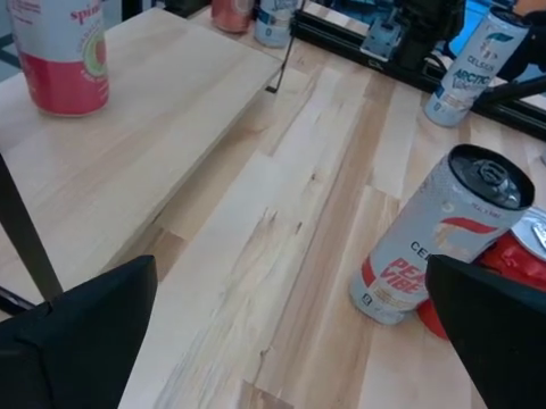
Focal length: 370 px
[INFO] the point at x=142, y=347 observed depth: 10.1 in
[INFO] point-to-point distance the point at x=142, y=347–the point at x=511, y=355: 9.4 in
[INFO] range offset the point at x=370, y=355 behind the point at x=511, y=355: 8.7 in
